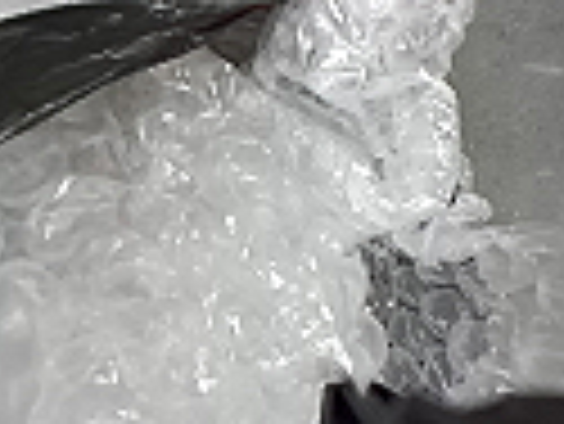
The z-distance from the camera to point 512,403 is 0.068 m.
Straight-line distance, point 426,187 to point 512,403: 0.157 m.
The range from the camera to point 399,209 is 0.208 m.
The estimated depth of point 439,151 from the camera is 0.222 m.
